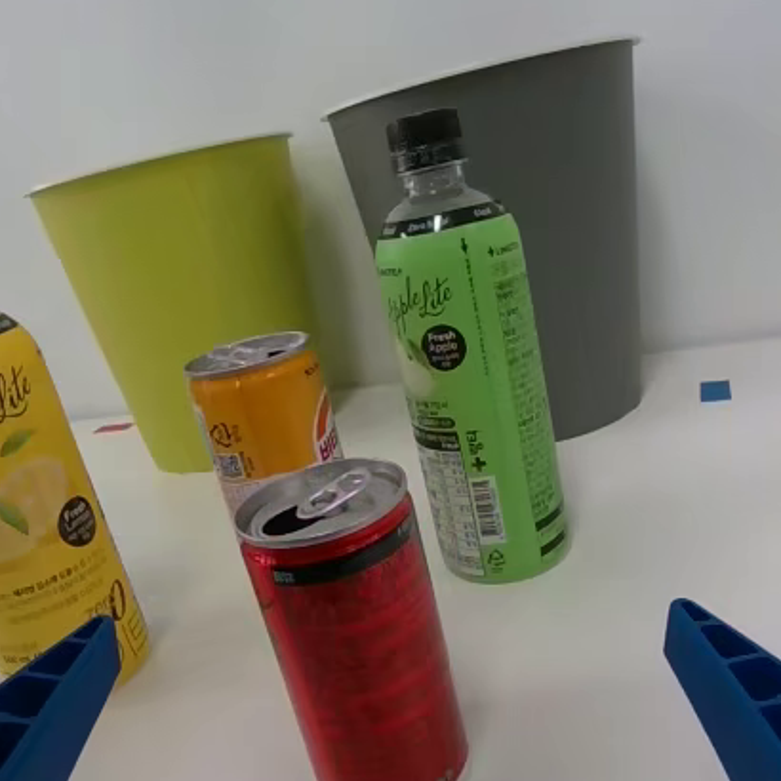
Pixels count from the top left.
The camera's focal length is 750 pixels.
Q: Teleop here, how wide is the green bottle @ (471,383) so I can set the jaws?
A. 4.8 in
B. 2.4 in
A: B
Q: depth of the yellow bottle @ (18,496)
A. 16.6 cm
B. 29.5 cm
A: B
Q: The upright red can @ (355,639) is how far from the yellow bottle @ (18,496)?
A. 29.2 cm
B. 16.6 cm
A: B
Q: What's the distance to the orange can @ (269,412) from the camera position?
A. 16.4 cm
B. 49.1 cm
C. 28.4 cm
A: C
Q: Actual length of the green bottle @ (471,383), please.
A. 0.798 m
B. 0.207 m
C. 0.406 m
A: B
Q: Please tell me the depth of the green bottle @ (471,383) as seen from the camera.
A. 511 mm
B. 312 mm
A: B
